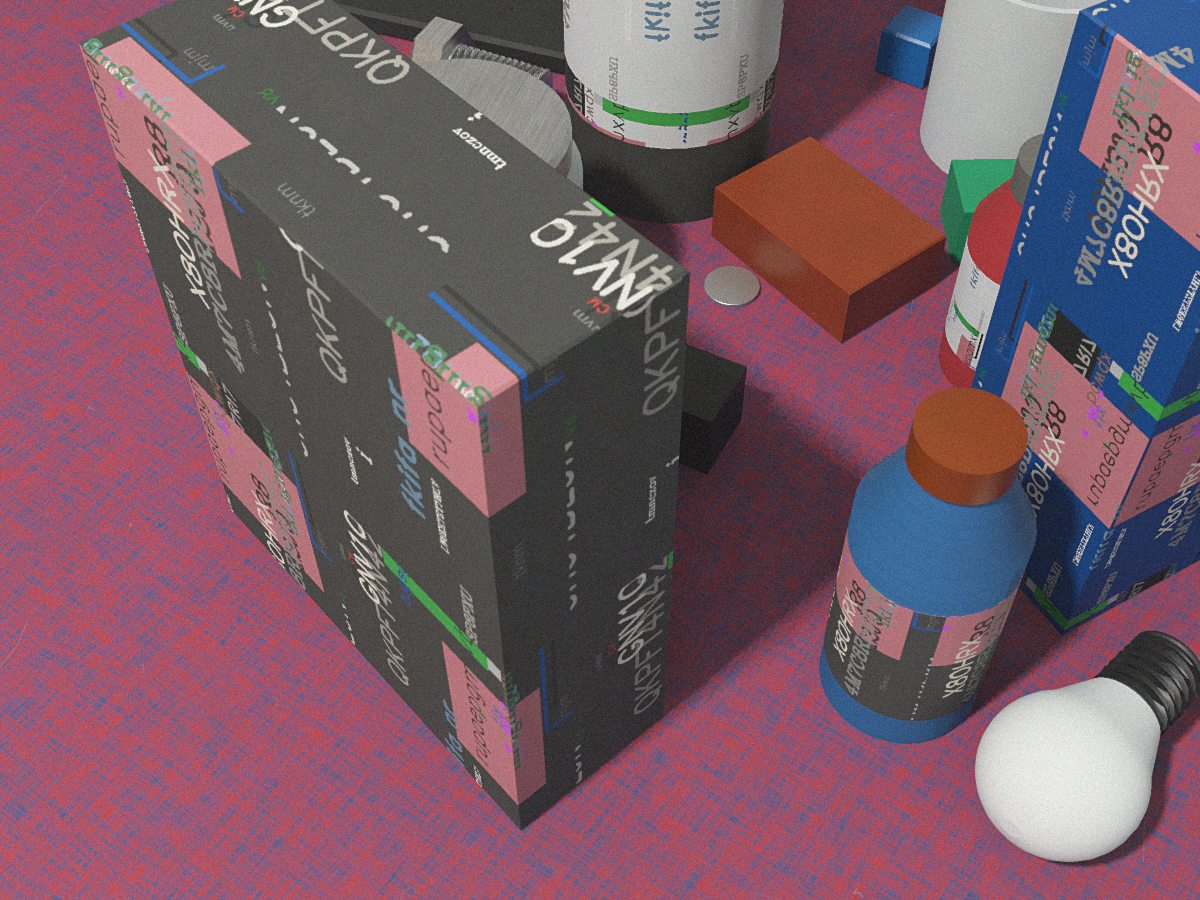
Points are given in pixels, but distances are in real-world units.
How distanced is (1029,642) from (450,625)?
209 millimetres

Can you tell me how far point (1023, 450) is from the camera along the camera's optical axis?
0.384 meters

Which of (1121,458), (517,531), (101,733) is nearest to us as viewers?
(517,531)

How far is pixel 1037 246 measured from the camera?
0.424m

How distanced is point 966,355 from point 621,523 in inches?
8.91

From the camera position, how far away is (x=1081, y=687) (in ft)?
1.436

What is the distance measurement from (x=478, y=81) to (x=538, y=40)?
17.6 centimetres

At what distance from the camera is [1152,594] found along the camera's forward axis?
1.656 ft

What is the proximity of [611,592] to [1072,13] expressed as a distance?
1.048 feet

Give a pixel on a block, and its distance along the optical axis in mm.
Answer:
[909,46], 668 mm

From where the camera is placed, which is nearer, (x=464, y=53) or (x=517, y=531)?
(x=517, y=531)

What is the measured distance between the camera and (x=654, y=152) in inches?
23.42

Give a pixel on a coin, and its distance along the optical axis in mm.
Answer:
(731, 286), 597 mm

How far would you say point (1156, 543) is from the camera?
0.478 m

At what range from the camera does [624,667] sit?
42.9 centimetres

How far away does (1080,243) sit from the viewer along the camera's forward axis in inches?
16.04

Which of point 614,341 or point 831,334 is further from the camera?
point 831,334

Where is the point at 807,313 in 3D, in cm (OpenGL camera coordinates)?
(8.3, 5.4, -58.7)

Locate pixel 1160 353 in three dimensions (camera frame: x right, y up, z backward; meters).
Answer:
(0.150, 0.026, -0.396)
